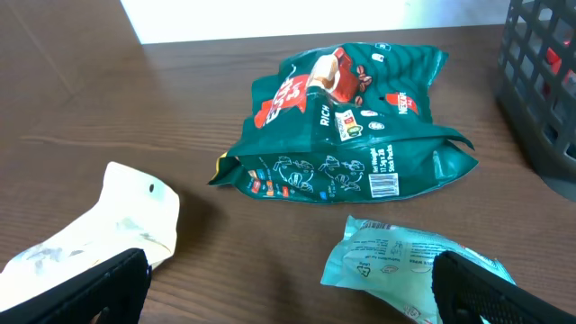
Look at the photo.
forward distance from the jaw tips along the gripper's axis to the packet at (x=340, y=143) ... 14 centimeters.
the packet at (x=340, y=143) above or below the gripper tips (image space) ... Above.
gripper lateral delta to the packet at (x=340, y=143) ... Right by 4 centimeters.
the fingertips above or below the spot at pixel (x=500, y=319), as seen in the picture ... Above.
